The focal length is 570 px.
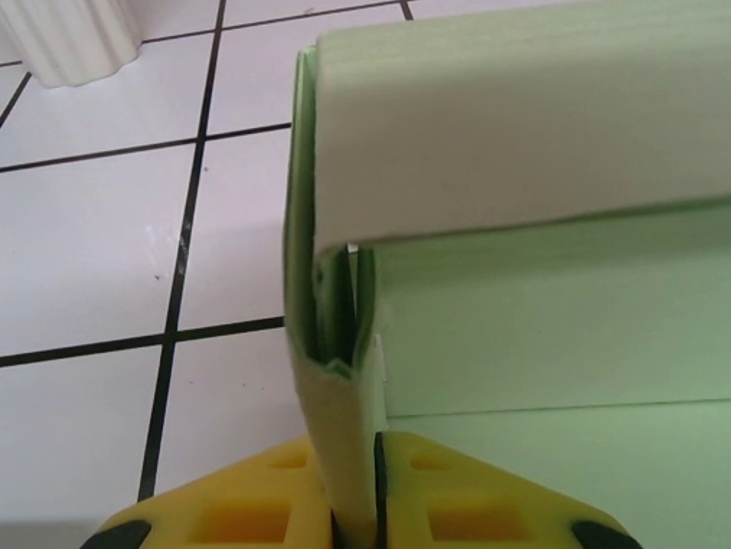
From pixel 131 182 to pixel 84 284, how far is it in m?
0.052

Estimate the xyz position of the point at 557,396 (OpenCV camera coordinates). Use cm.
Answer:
(4.4, 2.8, 13.4)

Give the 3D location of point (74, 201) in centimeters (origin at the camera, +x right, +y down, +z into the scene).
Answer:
(-11.1, -2.8, 21.3)

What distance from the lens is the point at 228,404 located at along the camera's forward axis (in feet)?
0.492

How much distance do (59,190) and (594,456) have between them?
0.207 metres

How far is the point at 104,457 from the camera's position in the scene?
0.143 meters

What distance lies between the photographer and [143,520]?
0.213 feet

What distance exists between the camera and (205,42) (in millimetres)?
290

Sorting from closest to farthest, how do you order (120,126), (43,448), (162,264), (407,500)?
1. (407,500)
2. (43,448)
3. (162,264)
4. (120,126)

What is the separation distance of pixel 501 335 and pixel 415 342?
0.018m

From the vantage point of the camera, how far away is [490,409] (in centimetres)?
13.7

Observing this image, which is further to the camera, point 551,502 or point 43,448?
point 43,448

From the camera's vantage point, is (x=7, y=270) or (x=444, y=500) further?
(x=7, y=270)

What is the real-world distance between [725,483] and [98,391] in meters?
0.156

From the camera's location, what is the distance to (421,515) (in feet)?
0.219

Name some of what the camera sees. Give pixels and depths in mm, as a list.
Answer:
- paper box (558, 322): 117 mm

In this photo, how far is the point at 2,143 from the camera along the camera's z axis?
246mm

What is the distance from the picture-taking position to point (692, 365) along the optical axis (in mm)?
129
